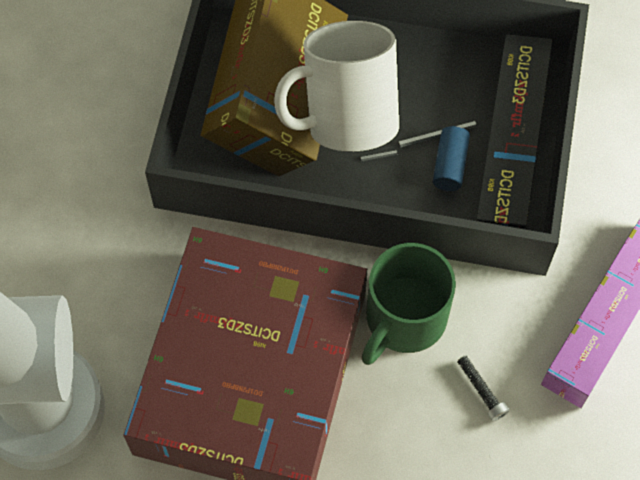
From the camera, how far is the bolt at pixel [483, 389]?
Depth: 1209 mm.
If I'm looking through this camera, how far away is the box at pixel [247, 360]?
Around 1167 mm.
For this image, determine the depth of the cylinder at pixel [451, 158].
Close to 1286 mm.
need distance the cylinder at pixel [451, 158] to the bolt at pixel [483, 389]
Straight line: 227 mm.
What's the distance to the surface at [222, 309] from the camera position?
Approximately 1186 mm.
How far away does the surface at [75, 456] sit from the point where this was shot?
Around 1188 mm.
